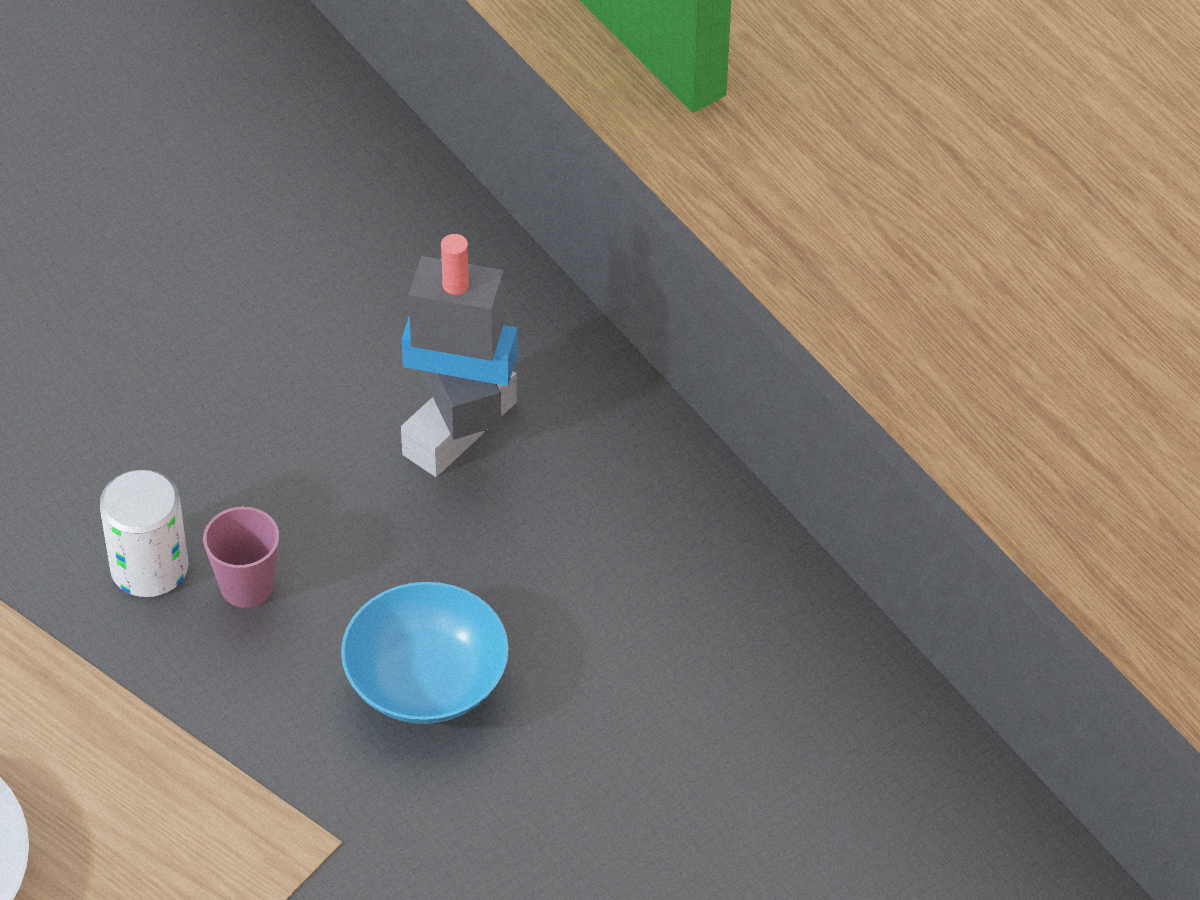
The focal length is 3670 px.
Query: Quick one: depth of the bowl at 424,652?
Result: 3.43 m
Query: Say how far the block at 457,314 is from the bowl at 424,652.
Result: 0.32 m
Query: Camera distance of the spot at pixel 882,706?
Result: 3.40 m
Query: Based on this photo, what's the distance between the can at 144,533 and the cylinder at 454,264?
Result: 0.38 m
